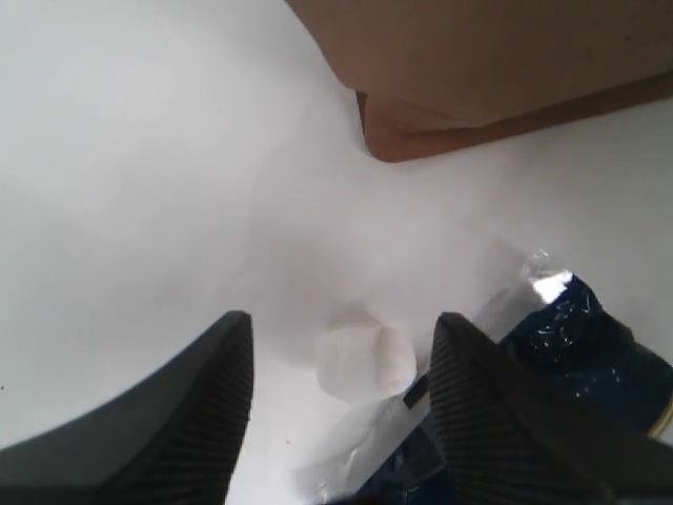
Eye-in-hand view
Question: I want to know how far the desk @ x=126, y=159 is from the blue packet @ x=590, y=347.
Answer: ~16.6cm

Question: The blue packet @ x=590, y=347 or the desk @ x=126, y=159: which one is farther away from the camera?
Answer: the desk

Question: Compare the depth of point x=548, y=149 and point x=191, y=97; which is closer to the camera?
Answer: point x=548, y=149

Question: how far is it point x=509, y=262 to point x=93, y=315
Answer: ~14.5cm

